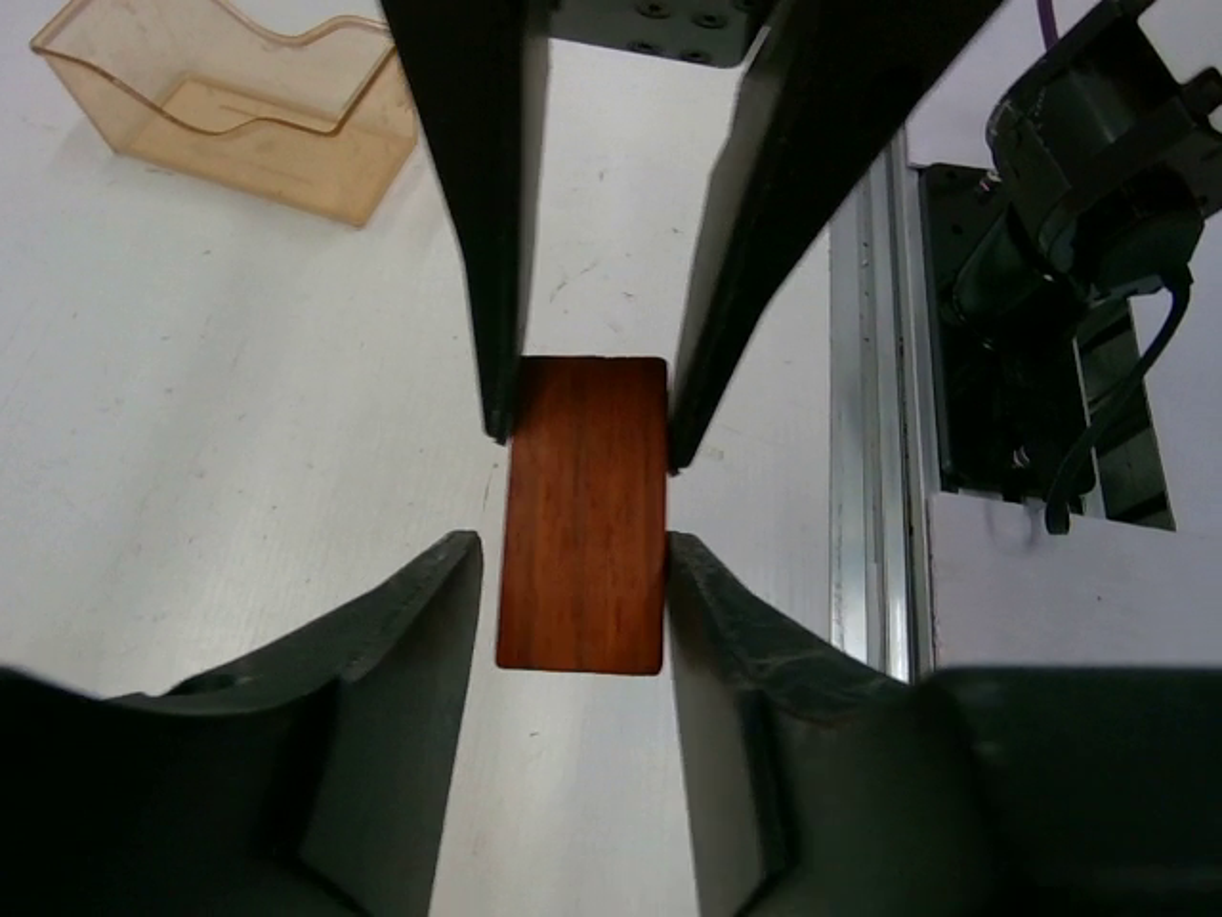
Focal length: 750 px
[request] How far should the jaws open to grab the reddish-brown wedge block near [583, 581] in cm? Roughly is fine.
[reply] 3 centimeters
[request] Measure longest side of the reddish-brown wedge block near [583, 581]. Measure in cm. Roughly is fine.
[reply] 6 centimeters
